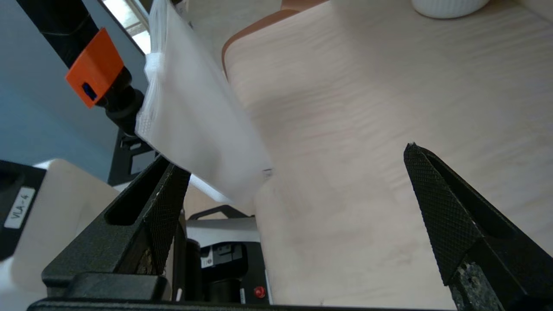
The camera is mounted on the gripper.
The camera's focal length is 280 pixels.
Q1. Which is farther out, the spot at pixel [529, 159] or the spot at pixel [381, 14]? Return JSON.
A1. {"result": "spot at pixel [381, 14]"}

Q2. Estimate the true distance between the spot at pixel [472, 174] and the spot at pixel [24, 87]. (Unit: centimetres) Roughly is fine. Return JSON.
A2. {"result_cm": 113}

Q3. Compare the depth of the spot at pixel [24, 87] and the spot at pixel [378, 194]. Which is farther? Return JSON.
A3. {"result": "spot at pixel [24, 87]"}

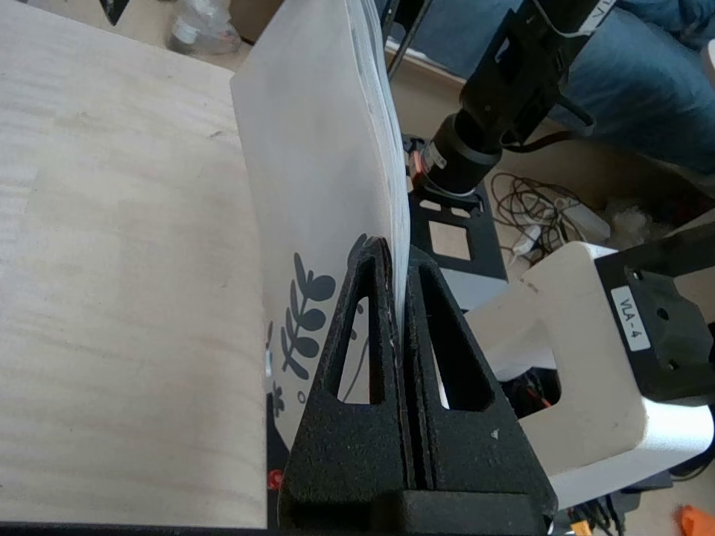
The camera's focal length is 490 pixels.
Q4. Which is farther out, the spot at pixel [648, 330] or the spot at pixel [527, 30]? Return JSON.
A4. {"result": "spot at pixel [527, 30]"}

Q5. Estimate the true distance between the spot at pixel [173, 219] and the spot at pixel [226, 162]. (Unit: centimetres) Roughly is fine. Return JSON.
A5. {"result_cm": 6}

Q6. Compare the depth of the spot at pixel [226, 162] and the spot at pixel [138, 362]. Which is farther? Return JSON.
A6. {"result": "spot at pixel [226, 162]"}

